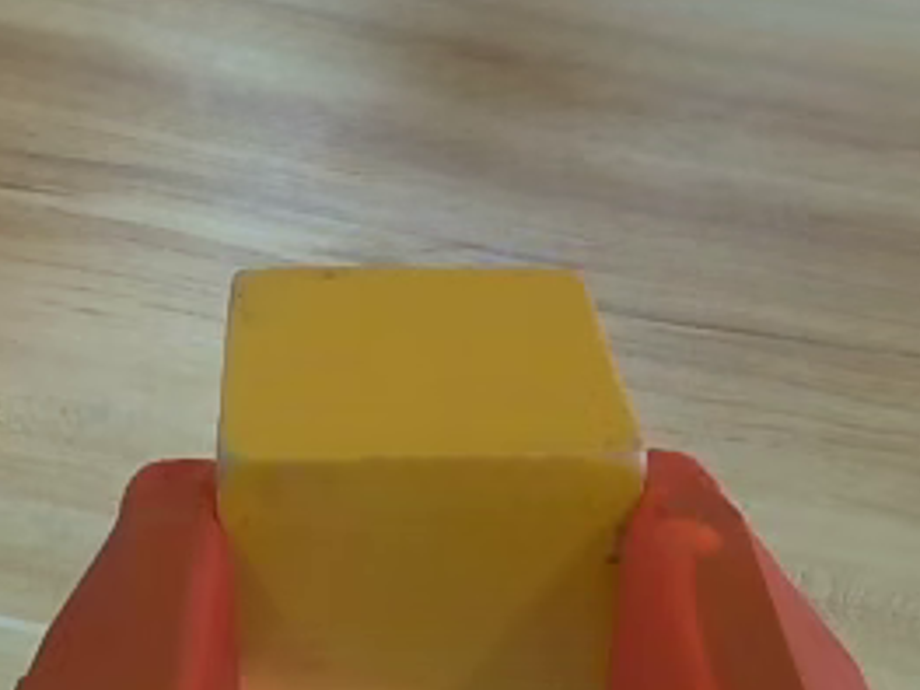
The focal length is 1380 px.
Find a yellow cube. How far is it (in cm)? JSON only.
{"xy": [435, 467], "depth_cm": 12.7}
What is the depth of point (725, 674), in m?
0.106
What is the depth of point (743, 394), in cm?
26.7
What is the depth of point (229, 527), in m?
0.131
